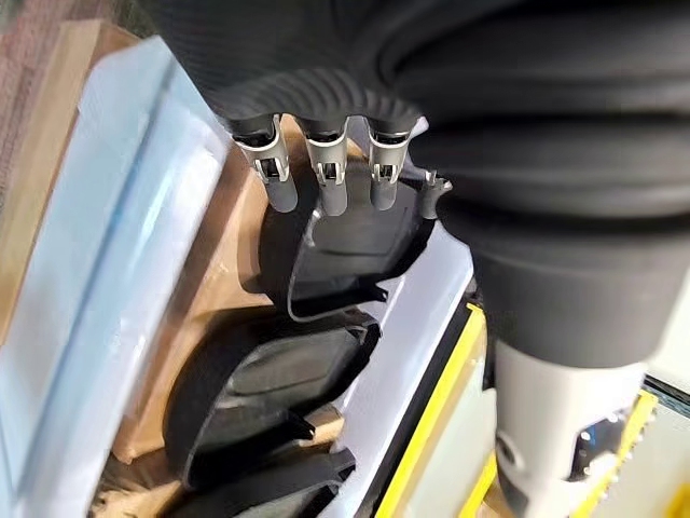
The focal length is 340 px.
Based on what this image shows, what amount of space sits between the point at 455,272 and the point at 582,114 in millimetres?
487

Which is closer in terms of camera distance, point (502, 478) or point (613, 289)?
point (613, 289)

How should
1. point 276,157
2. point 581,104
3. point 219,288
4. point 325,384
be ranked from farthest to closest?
1. point 325,384
2. point 219,288
3. point 276,157
4. point 581,104

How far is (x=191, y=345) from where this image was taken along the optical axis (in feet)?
1.01

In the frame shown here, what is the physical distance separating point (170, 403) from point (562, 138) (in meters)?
0.35

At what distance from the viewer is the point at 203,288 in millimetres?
293

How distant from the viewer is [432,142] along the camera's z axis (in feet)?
0.20

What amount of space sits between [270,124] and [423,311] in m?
0.44

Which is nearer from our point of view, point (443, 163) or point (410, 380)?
point (443, 163)

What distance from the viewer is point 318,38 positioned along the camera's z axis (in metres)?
0.06

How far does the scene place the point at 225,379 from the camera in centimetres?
28.7

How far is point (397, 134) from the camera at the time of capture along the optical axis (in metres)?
0.13

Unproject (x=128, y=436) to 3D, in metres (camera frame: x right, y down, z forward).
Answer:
(-0.204, 0.144, 0.309)

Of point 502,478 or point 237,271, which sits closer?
point 502,478

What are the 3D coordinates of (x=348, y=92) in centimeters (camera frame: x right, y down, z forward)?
(-0.1, -4.5, 8.2)

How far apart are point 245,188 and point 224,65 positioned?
21.0 centimetres

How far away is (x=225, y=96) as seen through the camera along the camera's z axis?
0.289 feet

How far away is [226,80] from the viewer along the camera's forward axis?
82mm

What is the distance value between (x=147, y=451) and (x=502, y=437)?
360 millimetres

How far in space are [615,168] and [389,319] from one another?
0.50 metres

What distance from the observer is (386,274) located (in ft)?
1.60

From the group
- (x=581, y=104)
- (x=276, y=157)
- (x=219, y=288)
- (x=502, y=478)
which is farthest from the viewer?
(x=219, y=288)

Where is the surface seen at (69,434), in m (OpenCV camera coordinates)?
(-0.167, 0.092, 0.199)
